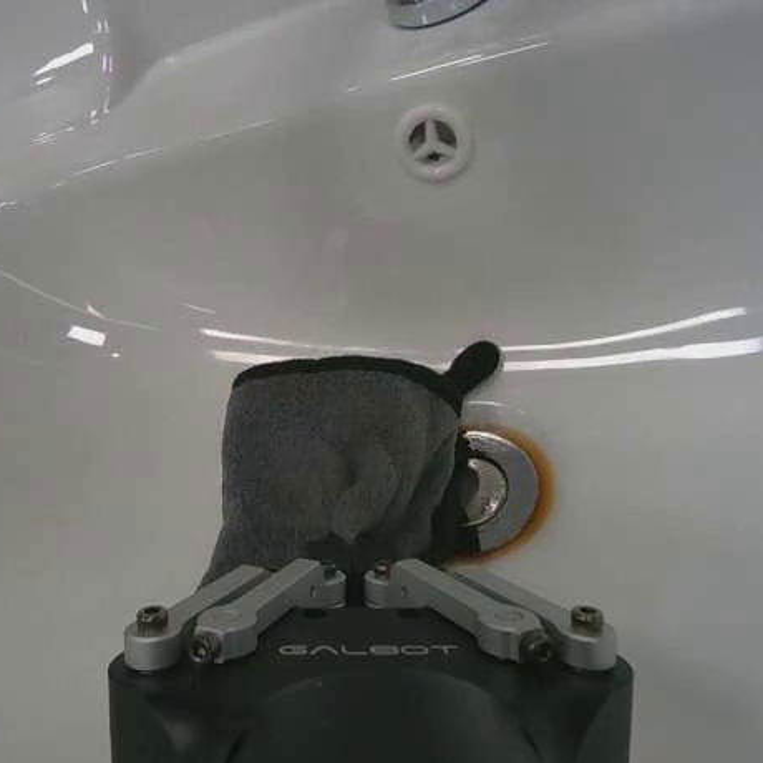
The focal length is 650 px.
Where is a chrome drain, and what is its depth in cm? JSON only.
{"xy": [505, 496], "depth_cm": 25.4}
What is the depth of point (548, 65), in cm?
21.0
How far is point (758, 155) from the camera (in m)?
0.202
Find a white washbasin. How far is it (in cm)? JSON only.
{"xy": [43, 266], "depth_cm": 33.4}
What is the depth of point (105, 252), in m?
0.326
